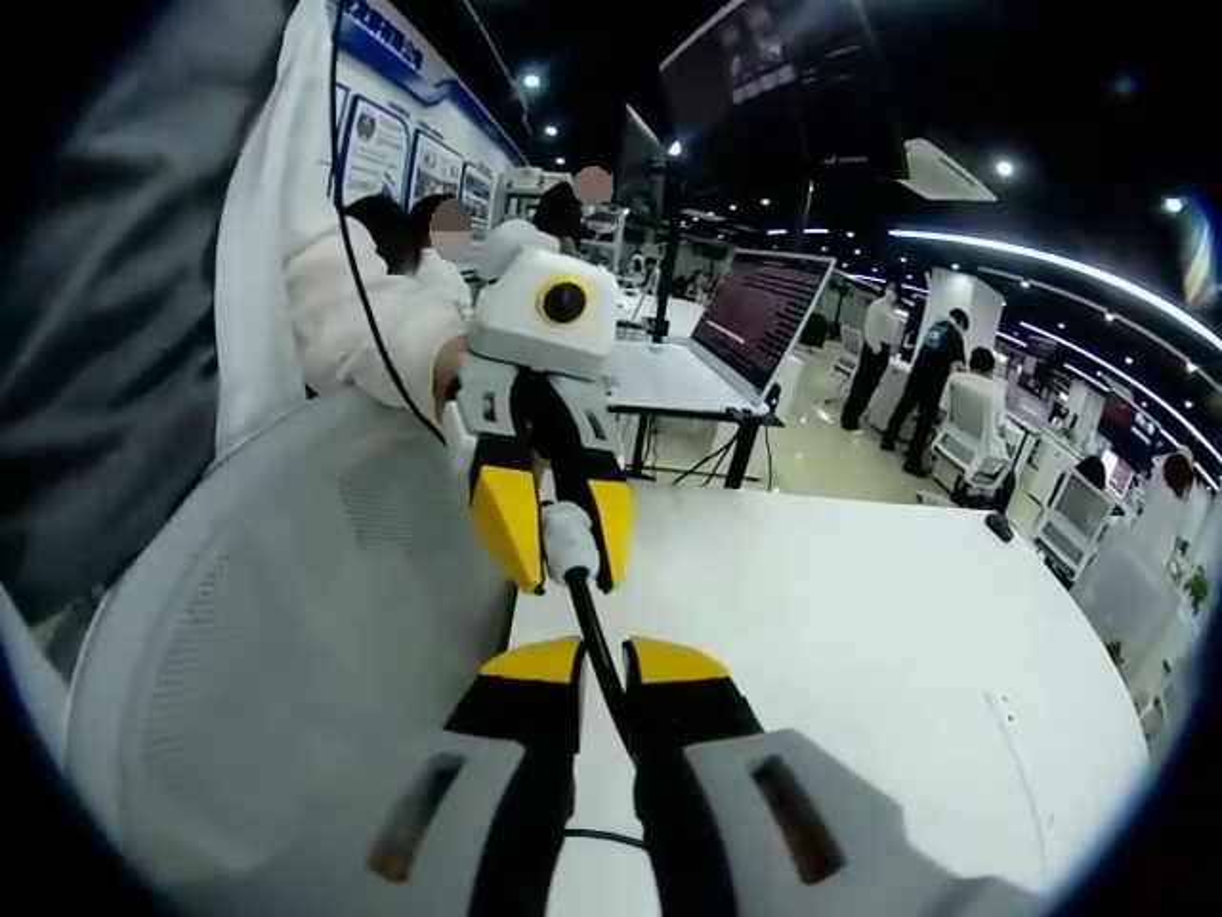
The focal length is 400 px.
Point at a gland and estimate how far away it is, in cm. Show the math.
Position in the image: (566, 541)
Opposite edges: (545, 544), (594, 544)
Span in pixels = 594 - 545 = 49 px
Physical span ≈ 1.9 cm
Depth = focal length · physical span / span in pixels = 400 · 1.9 / 49 = 15.5 cm
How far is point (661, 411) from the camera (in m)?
0.52
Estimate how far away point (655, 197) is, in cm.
130.3
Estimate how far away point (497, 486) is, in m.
0.15
